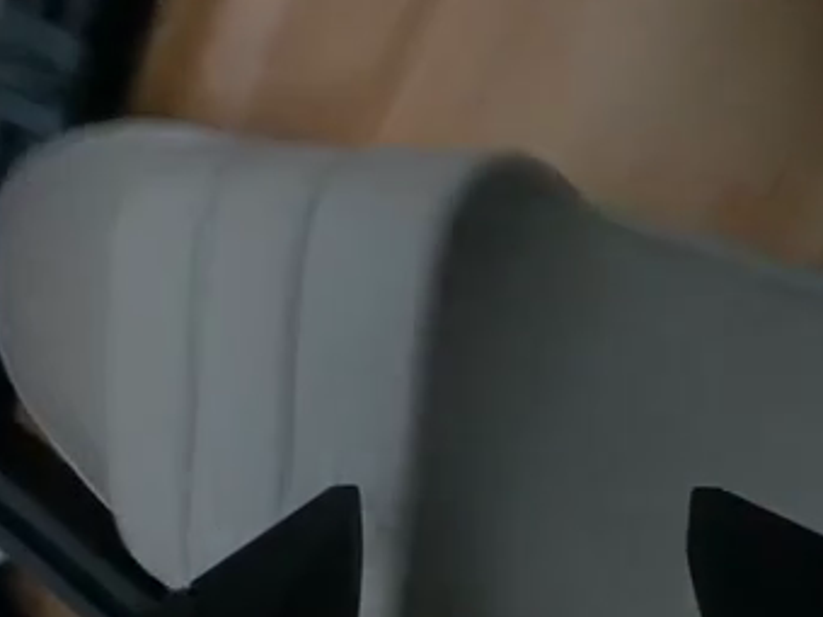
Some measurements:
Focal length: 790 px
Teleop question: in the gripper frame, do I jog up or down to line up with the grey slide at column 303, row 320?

up

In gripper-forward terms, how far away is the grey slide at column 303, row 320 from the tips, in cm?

1.8 cm

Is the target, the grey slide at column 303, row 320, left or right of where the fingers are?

left

